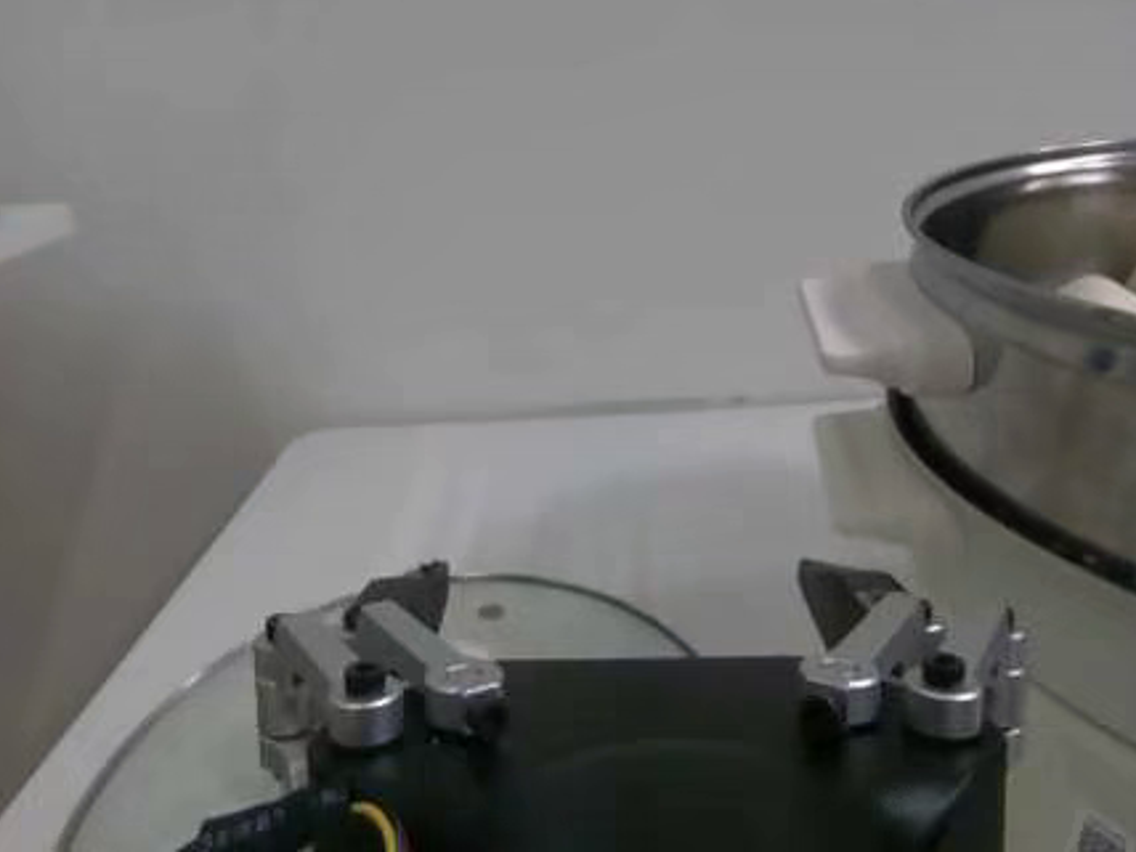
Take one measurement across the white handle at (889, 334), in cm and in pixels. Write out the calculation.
Real span ≈ 4.3 cm
Endpoints: (818, 353), (952, 318)
Apparent span = √((952 - 818)² + (353 - 318)²) = 138 px
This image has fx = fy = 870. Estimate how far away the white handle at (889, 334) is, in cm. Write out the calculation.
Depth = focal length · real span / apparent span = 870 · 4.3 / 138 = 27.1 cm
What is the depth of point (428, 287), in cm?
66.8
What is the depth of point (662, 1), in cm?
57.8
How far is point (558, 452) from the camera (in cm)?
64.0
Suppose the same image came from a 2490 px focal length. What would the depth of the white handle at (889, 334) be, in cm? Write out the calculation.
Depth = focal length · real span / apparent span = 2490 · 4.3 / 138 = 77.6 cm
